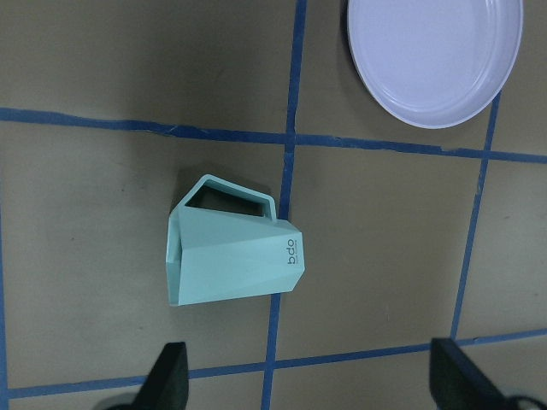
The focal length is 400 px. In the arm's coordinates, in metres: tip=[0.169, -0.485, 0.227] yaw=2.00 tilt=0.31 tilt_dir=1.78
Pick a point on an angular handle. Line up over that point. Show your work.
Angular handle: pixel (211, 181)
Going straight down, the gripper lands at: (233, 248)
Error right in the image ≈ -0.008 m
Error up in the image ≈ 0.047 m
Image right, in the arm's axes = (cos(yaw), sin(yaw)) = (cos(2.00), sin(2.00)) = (-0.416, 0.909)
Image up, in the arm's axes = (-sin(yaw), cos(yaw)) = (-0.909, -0.416)
Move = error right * image right + error up * image up = -0.008 * (-0.416, 0.909) + 0.047 * (-0.909, -0.416) = (-0.039, -0.027) m
Target = tip + move = (0.169, -0.485) + (-0.039, -0.027) = (0.130, -0.512) m
Length of the move = sqrt((-0.039)^2 + (-0.027)^2) = 0.047 m
Lined up before moving (within 0.02 m)? 0.047 >= 0.02, so no
